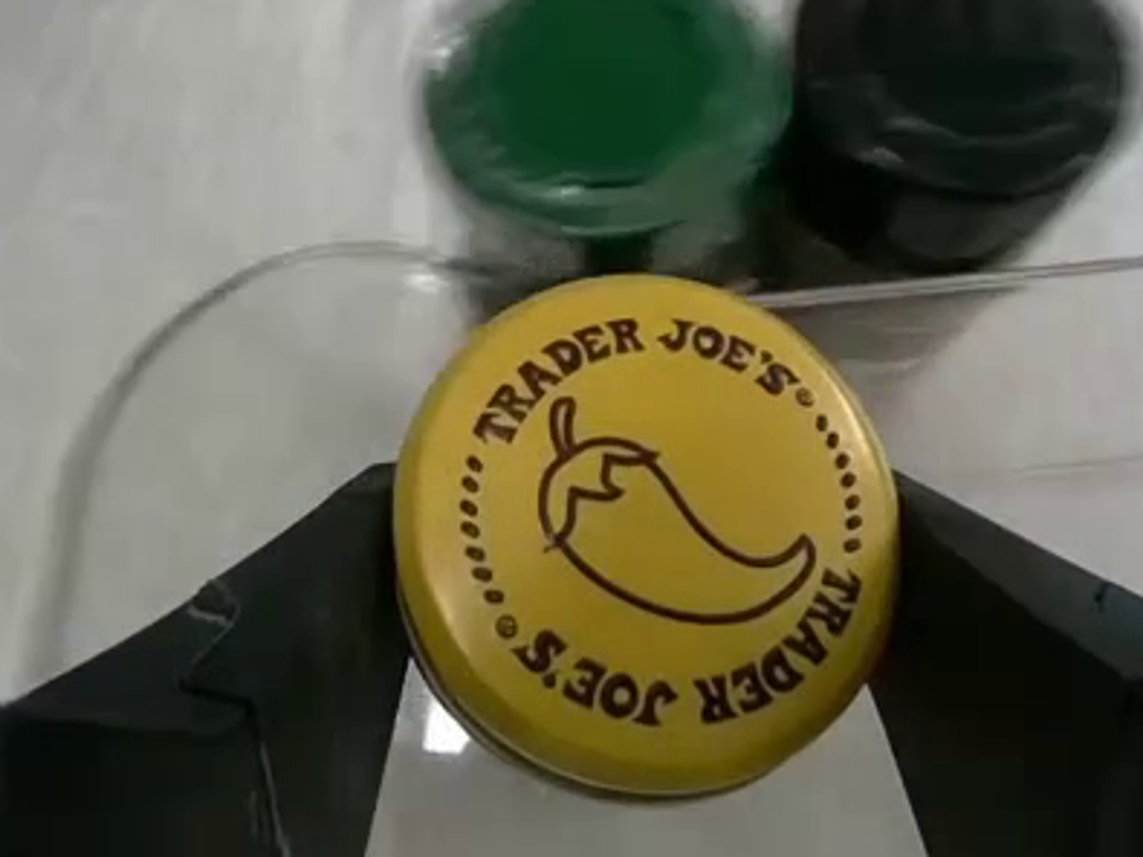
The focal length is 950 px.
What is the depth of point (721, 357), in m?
0.094
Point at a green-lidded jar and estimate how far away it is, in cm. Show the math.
Pixel: (603, 85)
Opposite edges: (423, 104), (784, 112)
Apparent span = sqrt((784 - 423)^2 + (112 - 104)^2) = 361 px
Physical span ≈ 4.4 cm
Distance from the camera = focal length * physical span / apparent span = 950 * 4.4 / 361 = 11.6 cm
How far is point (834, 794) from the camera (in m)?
0.181
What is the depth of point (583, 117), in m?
0.114
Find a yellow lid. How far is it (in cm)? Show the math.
Pixel: (649, 490)
Opposite edges: (645, 276), (645, 794)
Apparent span = 794 - 276 = 518 px
Physical span ≈ 4.8 cm
Distance from the camera = focal length * physical span / apparent span = 950 * 4.8 / 518 = 8.8 cm
